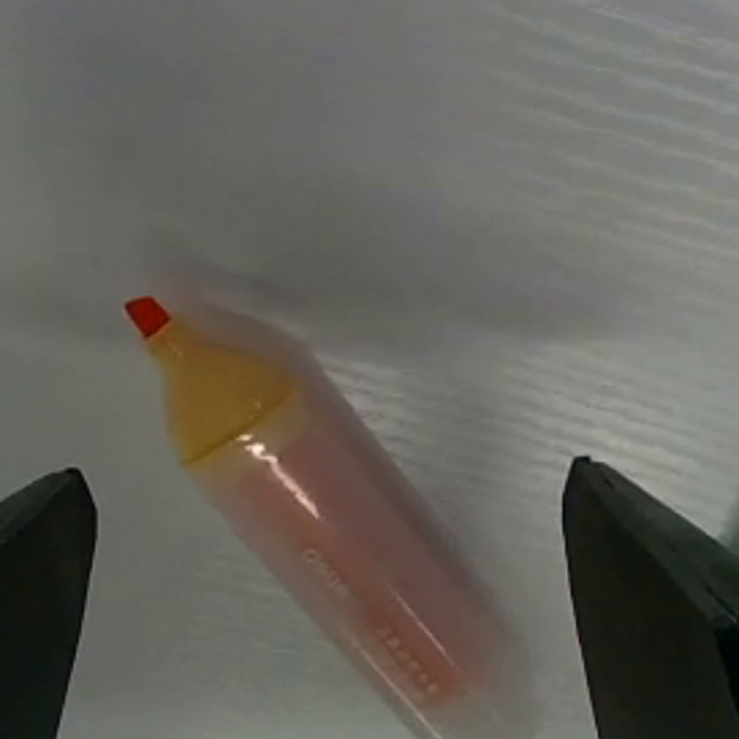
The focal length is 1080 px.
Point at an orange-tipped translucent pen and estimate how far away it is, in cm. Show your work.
Location: (289, 463)
Edges: (272, 567), (391, 469)
Size in the image = √((391 − 272)² + (567 − 469)²) = 154 px
True size ≈ 2.6 cm
Distance = focal length × true size ÷ size in the image = 1080 × 2.6 ÷ 154 = 18.2 cm
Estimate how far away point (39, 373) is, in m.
0.181
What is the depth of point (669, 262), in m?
0.165
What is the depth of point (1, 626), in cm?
11.0
